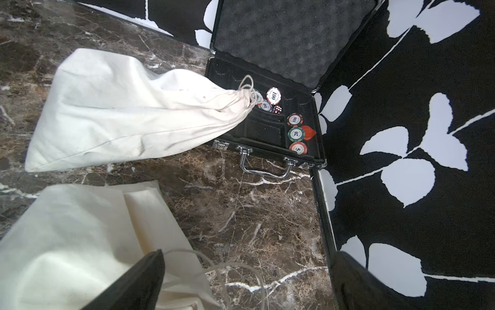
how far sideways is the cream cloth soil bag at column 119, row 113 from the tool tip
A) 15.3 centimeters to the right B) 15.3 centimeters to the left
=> B
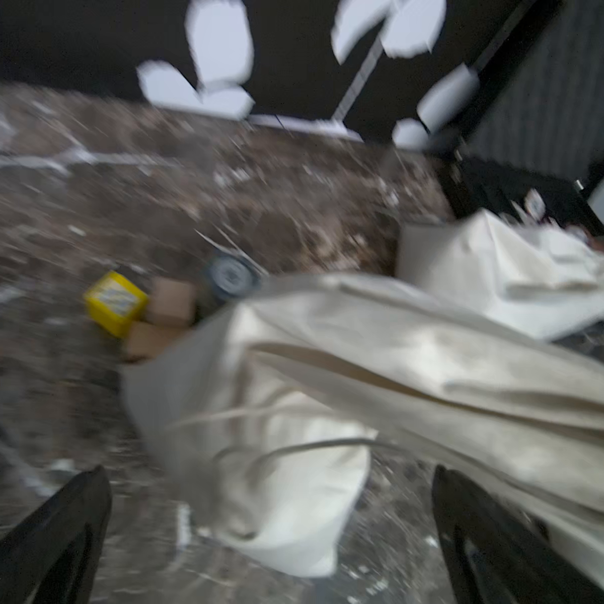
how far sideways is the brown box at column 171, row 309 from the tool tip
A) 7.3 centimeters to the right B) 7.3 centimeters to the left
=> B
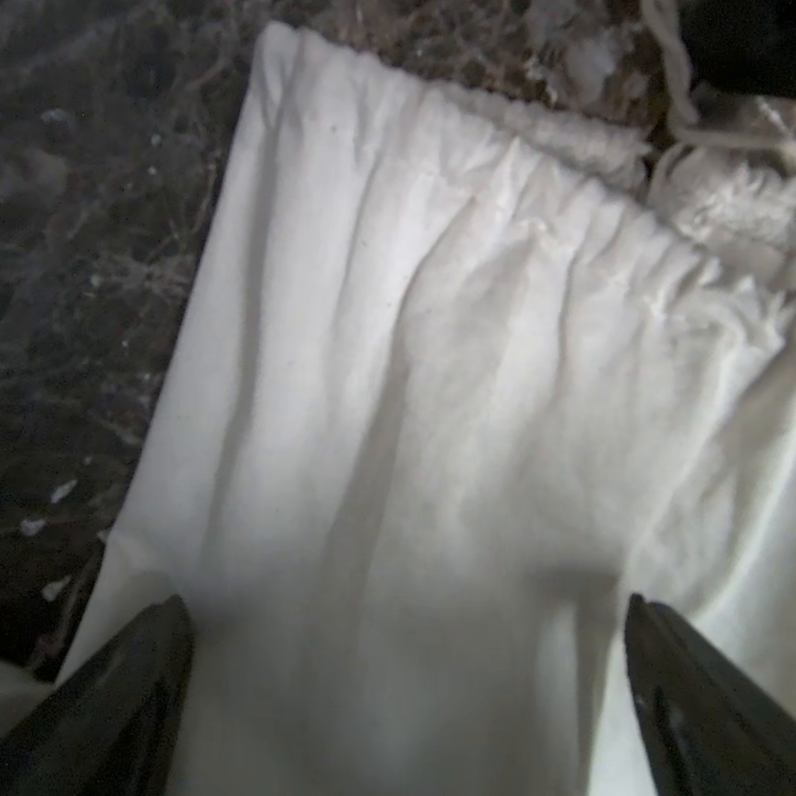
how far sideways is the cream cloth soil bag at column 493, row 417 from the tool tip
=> 1.7 centimeters to the right
